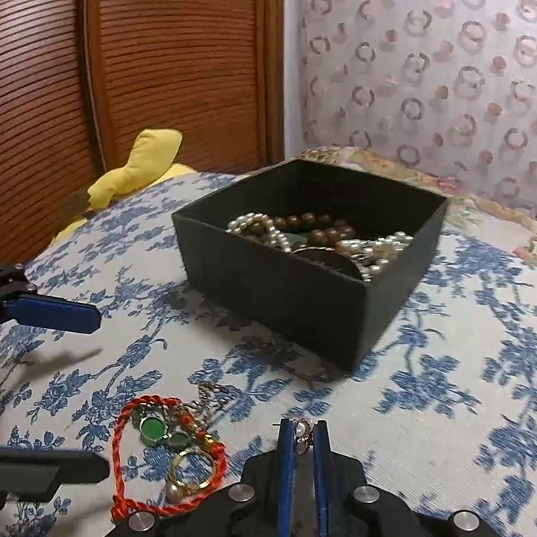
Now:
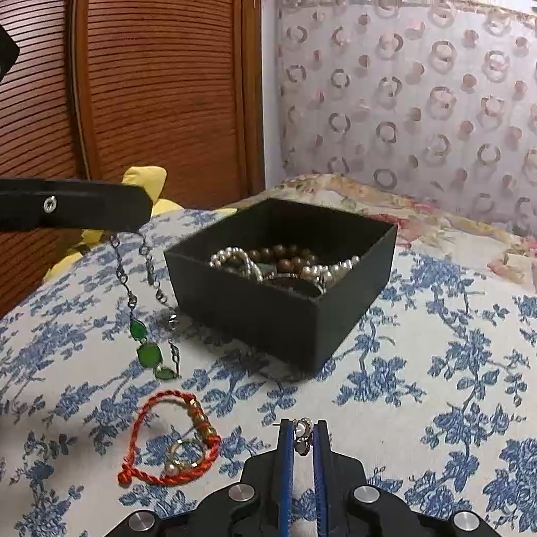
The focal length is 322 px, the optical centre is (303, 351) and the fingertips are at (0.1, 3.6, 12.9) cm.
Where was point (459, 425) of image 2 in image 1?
[515, 443]
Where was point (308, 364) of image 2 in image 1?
[347, 360]
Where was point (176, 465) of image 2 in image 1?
[179, 485]
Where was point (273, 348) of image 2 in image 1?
[303, 337]
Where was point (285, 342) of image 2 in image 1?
[320, 330]
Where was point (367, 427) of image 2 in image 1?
[416, 444]
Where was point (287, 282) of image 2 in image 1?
[320, 256]
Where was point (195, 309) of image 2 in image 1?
[208, 284]
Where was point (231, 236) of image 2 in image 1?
[252, 201]
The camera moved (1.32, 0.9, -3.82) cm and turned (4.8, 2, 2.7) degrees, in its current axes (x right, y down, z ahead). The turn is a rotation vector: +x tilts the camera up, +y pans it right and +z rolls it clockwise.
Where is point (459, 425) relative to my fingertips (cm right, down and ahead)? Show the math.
Match in image 1: (515, 443)
Lens distortion: too large to triangulate
Depth by eye ≈ 16.9 cm
Right of the camera ≈ 9.1 cm
Down from the camera ≈ 4.3 cm
From the fingertips = (right, down, depth) - fingertips = (9.1, 4.3, 16.9) - (0.1, 3.6, 12.9) = (9.0, 0.7, 4.0) cm
Between the fingers? no
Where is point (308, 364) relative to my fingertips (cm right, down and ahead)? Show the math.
Match in image 1: (347, 360)
Lens distortion: small
Corrected for the turn = (347, 360) rotated by (-4.8, -2, -2.7) degrees = (337, 385)
Parallax in x = 337 - 308 = 29 px
Pixels from centre = 337 - 303 = 34 px
Depth = (focal length * move right - pixels from centre * move ahead) / parallax = (322 * 1.32 - 34 * (-3.82)) / 29 = (425.04 - (-129.88)) / 29 = 554.92 / 29 = 19.1 cm
Right of the camera = (x - centre x) * depth / focal length = (308 - 303) * 19.1 / 322 = 0.3 cm
Down from the camera = (y - centre y) * depth / focal length = (364 - 351) * 19.1 / 322 = 0.8 cm
From the fingertips = (right, down, depth) - fingertips = (0.3, 0.8, 19.1) - (0.1, 3.6, 12.9) = (0.2, -2.8, 6.2) cm
Between the fingers? no
